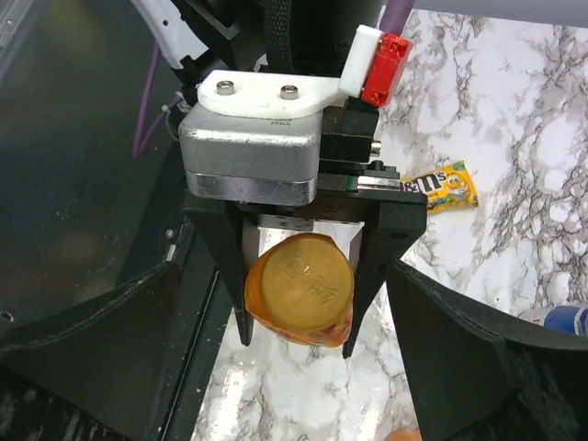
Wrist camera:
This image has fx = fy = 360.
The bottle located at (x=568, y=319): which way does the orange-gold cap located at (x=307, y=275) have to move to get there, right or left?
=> right
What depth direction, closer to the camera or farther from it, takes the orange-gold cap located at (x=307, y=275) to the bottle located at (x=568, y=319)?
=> farther
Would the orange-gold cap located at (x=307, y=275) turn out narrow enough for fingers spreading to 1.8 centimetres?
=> No
